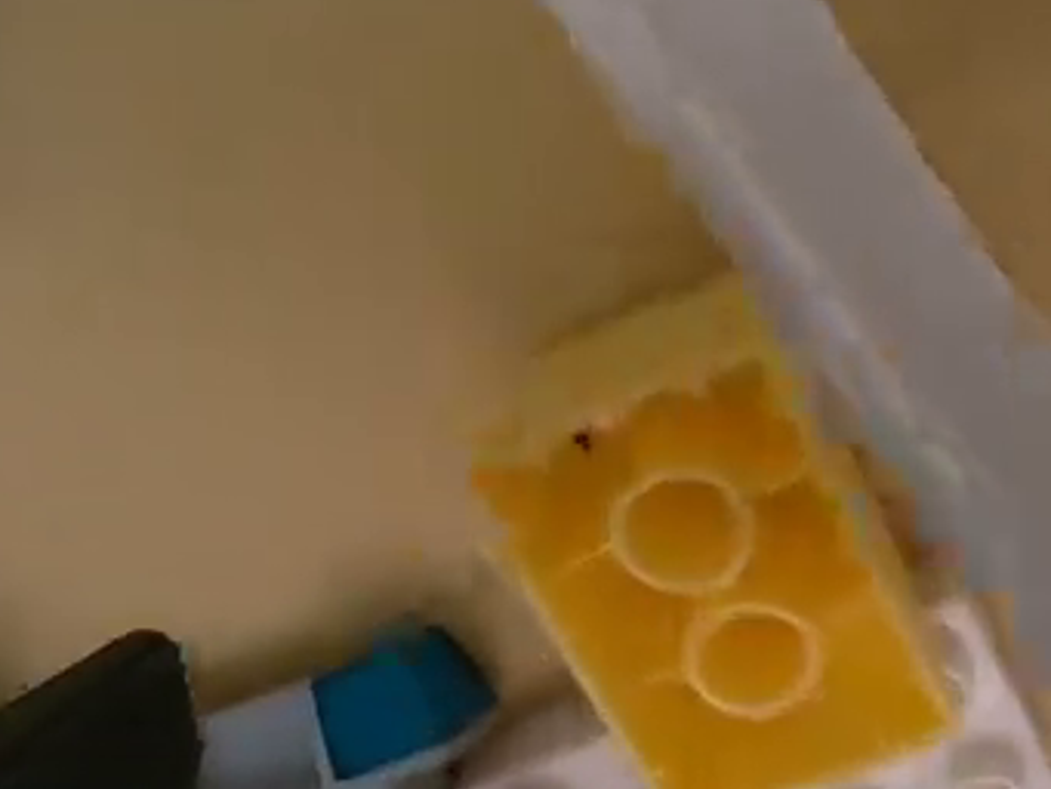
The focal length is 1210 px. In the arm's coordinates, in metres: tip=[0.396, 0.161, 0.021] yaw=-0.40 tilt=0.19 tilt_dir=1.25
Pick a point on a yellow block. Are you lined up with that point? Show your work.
Yellow block: pixel (707, 562)
Spot straight below the gripper: (704, 559)
Offset right in the picture: about 0.000 m
Offset up in the picture: about -0.001 m
Picture right, in the arm's axes = (cos(yaw), sin(yaw)) = (cos(-0.40), sin(-0.40)) = (0.921, -0.389)
Picture up, in the arm's axes = (-sin(yaw), cos(yaw)) = (0.389, 0.921)
Move = offset right * picture right + offset up * picture up = 0.000 * (0.921, -0.389) + (-0.001) * (0.389, 0.921) = (0.000, -0.001) m
Goal = tip + move = (0.396, 0.161) + (0.000, -0.001) = (0.396, 0.160) m
Distance to move = sqrt(0.000^2 + (-0.001)^2) = 0.001 m
Lined up (within 0.02 m)? 0.001 < 0.02, so yes
